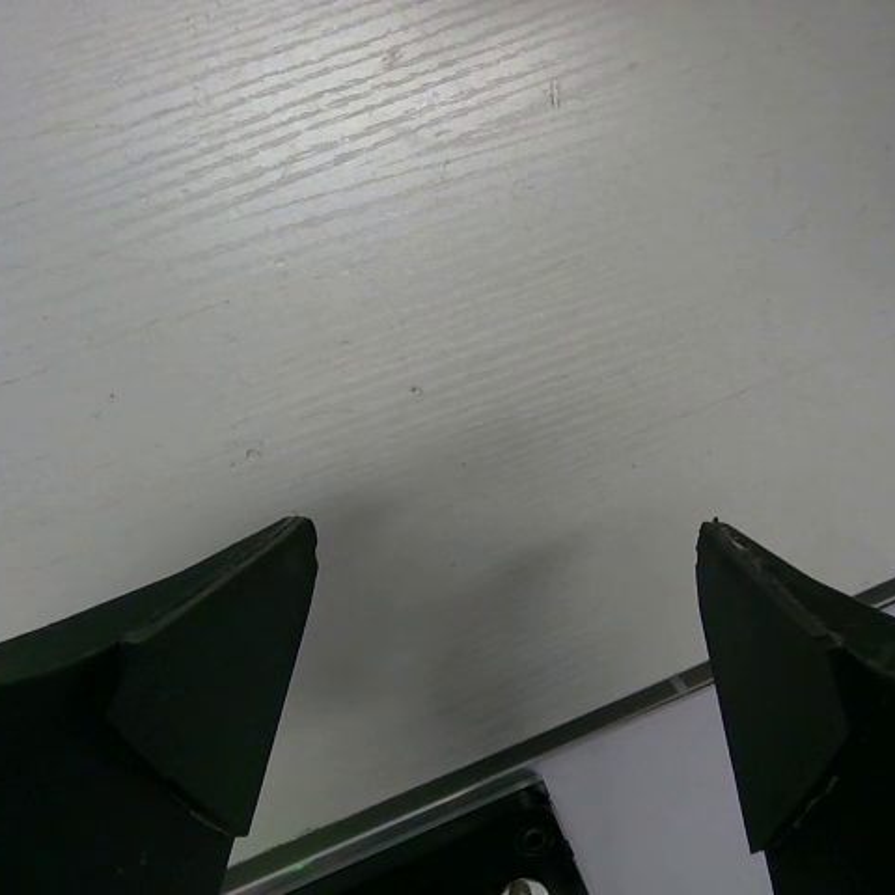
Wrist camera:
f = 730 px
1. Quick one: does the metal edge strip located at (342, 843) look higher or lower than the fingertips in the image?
lower
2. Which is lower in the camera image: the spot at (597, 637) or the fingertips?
the spot at (597, 637)
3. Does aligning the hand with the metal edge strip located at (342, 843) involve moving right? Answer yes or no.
no
